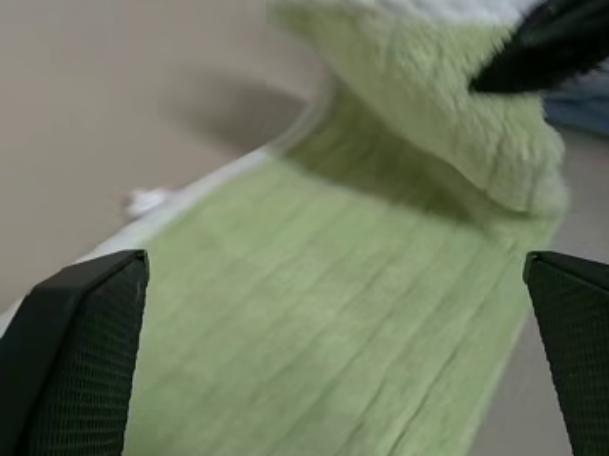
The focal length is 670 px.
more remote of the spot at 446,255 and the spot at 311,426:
the spot at 446,255
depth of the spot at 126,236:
20 cm
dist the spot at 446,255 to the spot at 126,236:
11 cm
